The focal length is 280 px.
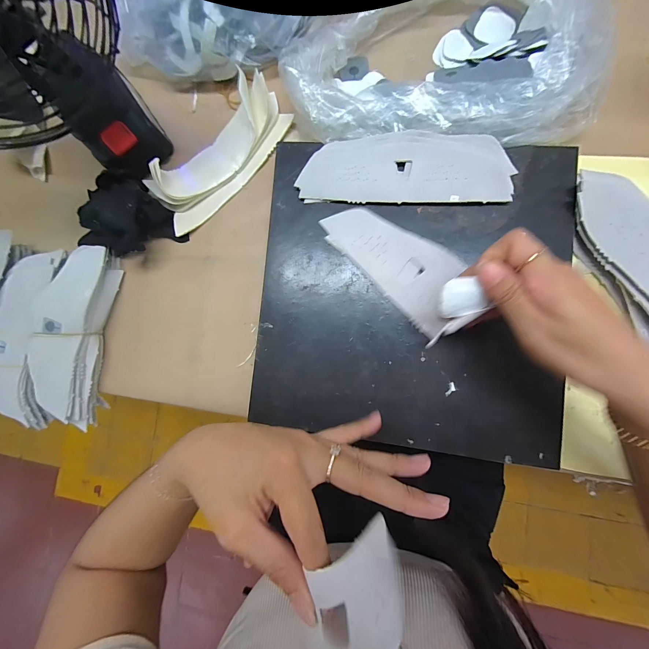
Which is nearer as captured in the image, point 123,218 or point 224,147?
point 123,218

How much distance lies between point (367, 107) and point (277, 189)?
0.394 feet

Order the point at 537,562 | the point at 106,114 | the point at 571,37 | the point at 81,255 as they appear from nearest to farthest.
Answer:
the point at 571,37
the point at 106,114
the point at 81,255
the point at 537,562

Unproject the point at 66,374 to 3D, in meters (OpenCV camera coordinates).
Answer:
(-0.284, 0.055, 0.309)

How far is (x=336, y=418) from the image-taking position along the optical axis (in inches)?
11.20

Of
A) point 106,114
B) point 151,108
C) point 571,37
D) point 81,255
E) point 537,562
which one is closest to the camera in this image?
point 571,37

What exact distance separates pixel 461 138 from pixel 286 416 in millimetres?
326

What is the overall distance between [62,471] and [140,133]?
4.784 feet

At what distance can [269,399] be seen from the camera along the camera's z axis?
0.972 feet

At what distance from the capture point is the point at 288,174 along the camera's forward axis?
1.000 ft

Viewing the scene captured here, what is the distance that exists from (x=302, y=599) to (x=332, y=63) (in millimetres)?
449

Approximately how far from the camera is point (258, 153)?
331 mm

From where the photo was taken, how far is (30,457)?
1.194 m

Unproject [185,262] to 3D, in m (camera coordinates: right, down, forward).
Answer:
(-0.169, -0.076, 0.341)

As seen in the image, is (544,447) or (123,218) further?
(123,218)

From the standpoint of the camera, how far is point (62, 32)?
0.240 metres

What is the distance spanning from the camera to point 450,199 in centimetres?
27.4

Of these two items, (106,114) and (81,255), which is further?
(81,255)

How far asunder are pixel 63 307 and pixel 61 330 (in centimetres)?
2.5

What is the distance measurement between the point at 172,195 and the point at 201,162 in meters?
0.055

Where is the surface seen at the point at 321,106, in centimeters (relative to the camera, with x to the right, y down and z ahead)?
(-0.3, -22.1, 28.4)

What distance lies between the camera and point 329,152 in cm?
29.1

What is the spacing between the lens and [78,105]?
277mm
